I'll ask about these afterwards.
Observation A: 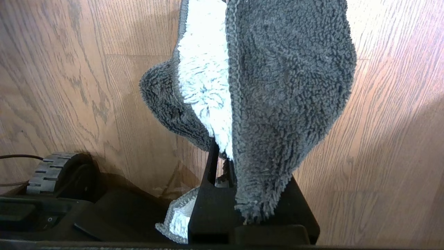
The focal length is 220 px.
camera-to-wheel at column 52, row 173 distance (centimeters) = 40.8
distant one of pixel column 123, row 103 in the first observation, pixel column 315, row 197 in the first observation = pixel column 315, row 197 in the first observation
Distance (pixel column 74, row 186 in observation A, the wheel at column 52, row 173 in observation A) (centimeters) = 5.1
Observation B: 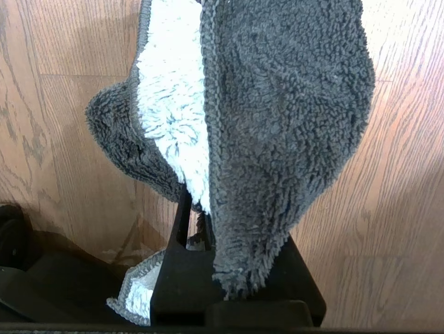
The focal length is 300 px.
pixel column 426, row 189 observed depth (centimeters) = 53.9
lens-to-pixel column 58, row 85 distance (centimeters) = 41.3
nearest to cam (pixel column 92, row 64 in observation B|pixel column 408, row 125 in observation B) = pixel column 92, row 64 in observation B
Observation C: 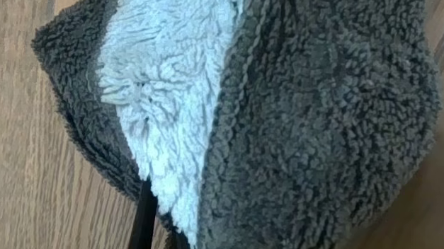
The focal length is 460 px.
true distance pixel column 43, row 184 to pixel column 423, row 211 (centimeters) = 19.1
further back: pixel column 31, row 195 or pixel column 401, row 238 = pixel column 31, row 195
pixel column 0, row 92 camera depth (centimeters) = 24.5
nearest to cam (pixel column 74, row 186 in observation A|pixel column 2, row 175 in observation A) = pixel column 74, row 186 in observation A
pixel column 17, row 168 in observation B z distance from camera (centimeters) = 45.8
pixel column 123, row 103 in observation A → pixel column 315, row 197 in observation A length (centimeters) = 50.5
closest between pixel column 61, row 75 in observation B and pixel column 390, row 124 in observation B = pixel column 61, row 75 in observation B
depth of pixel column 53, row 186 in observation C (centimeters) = 24.5
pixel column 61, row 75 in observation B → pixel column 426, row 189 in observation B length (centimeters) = 62.1
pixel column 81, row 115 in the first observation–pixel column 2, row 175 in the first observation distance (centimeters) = 27.2
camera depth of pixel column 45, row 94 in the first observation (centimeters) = 45.6
